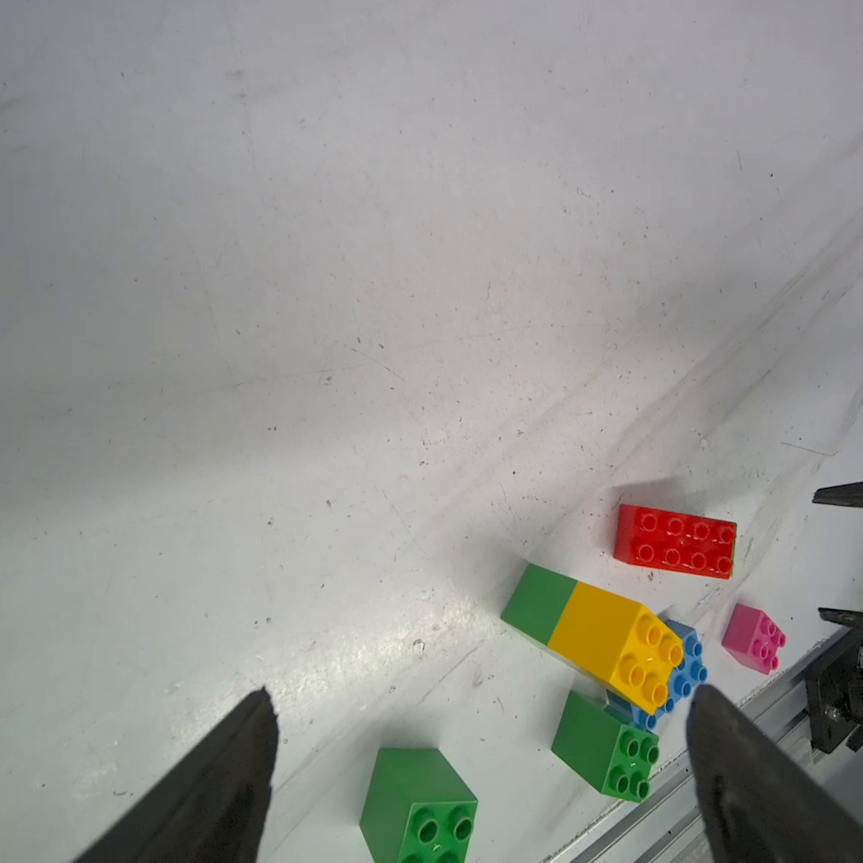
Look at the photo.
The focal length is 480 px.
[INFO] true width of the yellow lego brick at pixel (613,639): 32 mm.
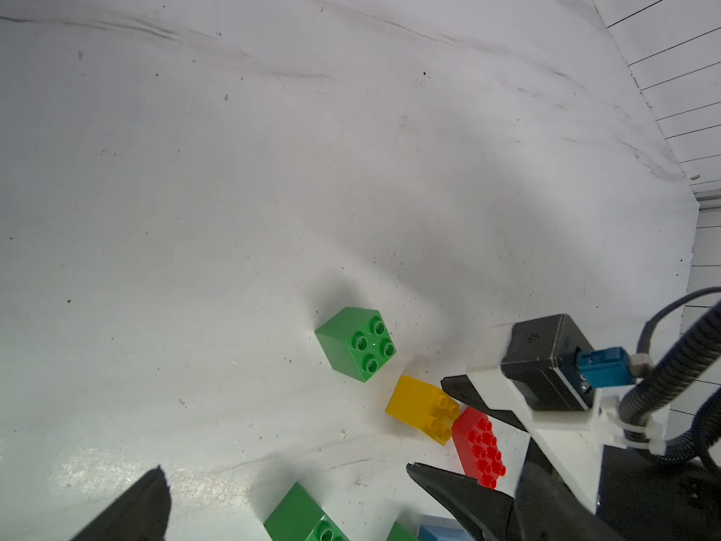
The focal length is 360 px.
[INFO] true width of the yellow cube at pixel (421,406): 31 mm.
